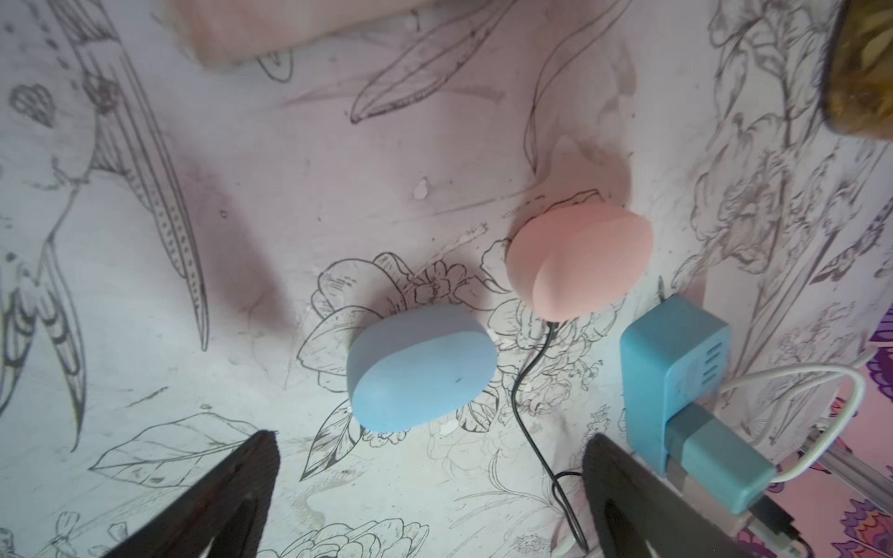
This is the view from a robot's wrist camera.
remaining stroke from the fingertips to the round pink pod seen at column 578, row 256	45 millimeters
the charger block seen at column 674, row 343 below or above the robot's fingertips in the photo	above
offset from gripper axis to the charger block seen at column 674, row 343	139 millimeters right; 26 millimeters down
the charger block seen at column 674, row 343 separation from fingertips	162 millimeters
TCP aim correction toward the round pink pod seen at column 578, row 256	55 millimeters right; 40 millimeters up
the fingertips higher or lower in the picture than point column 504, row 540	higher
